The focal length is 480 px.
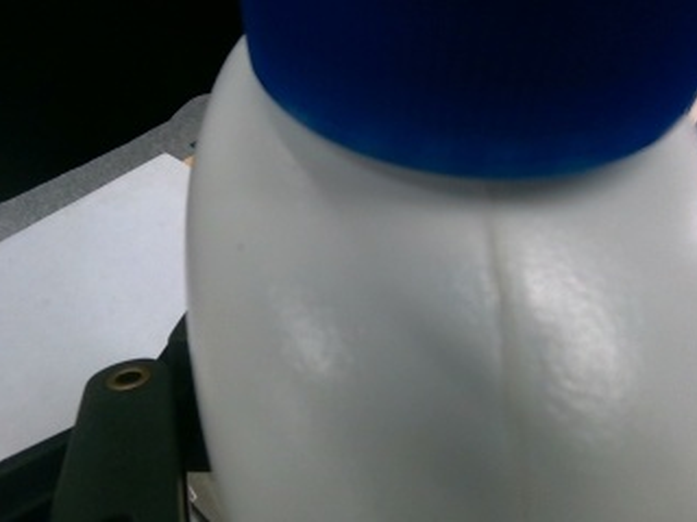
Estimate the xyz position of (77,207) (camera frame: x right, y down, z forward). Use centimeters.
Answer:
(-24.9, -4.9, 43.3)

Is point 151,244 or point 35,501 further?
point 151,244

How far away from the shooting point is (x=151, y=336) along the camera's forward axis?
0.349 m

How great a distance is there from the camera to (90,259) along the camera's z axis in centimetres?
39.4

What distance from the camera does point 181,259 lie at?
40.0 centimetres

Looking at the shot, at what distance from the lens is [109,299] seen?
369 millimetres

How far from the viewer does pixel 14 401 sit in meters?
0.311

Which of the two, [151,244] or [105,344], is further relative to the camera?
[151,244]

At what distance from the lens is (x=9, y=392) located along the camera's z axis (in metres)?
0.314

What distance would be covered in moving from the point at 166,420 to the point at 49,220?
0.437m

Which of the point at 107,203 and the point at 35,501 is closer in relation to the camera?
the point at 35,501

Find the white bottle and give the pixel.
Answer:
(467, 359)

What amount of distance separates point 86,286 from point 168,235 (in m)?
0.077

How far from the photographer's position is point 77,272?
38.4 centimetres

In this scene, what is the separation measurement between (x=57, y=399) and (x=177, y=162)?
0.844 feet

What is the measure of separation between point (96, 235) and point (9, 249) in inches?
2.71

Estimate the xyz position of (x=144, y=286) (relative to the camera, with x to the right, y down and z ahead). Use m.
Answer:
(-0.163, 0.020, 0.379)

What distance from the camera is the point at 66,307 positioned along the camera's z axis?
14.22 inches
